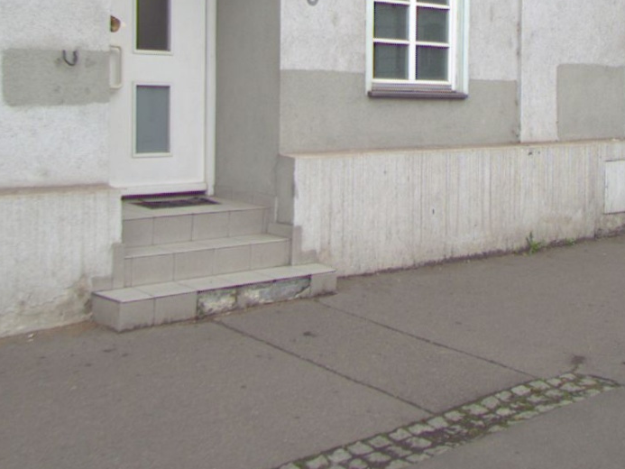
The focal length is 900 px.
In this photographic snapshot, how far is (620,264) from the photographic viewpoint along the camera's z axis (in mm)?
7463

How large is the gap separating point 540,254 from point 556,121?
1425 millimetres

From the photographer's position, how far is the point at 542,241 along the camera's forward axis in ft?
27.1

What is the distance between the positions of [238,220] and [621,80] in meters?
4.81

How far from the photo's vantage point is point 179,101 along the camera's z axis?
7076 millimetres

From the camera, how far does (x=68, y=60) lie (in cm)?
551

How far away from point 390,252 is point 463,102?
156 cm

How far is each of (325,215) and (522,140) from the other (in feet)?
8.02

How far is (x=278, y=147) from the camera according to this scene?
6.64 m

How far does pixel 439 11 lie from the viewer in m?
7.62

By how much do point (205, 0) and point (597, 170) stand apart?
423 cm

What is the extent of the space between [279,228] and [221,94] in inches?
49.8

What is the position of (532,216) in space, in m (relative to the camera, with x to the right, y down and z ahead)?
(2.03, -0.16, 8.24)

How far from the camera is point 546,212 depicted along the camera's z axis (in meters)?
8.34

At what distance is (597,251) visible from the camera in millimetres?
8063

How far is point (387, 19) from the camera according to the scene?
23.9ft

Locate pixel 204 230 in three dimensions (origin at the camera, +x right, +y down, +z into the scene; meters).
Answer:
(-0.76, -0.03, 6.40)

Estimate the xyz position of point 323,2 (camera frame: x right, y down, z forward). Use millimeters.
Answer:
(88, -1710, 6724)

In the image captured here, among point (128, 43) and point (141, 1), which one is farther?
point (128, 43)
